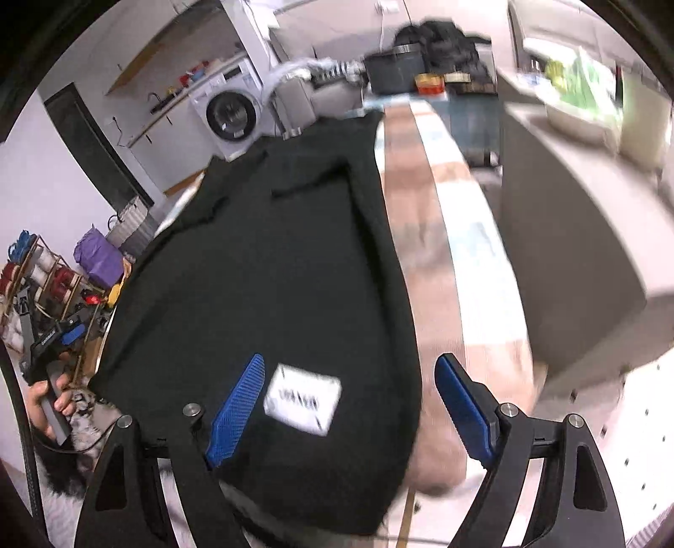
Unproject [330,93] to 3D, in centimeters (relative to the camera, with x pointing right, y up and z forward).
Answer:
(-11.9, 146.4, 153.2)

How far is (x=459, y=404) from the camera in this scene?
3.35 inches

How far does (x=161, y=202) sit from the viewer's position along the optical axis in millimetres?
2675

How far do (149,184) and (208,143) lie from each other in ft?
3.945

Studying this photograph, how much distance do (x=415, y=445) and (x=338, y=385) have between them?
3.00 inches

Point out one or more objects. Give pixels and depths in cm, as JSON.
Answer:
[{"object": "small white rectangular label", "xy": [302, 400], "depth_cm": 19.4}, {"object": "checked cloth", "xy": [445, 236], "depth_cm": 25.1}]

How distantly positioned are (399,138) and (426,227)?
0.844 ft

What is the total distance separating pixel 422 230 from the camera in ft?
0.869

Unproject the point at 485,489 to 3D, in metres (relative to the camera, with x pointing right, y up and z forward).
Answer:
(0.035, -0.051, 0.043)

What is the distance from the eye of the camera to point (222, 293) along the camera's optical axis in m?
0.301

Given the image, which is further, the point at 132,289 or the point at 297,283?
the point at 132,289

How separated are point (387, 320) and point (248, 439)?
160mm

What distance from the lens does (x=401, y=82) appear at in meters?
0.841

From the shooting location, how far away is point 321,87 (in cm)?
160.2

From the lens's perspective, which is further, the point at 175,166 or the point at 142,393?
the point at 175,166

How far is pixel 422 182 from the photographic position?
31.4cm

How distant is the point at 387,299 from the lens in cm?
22.0
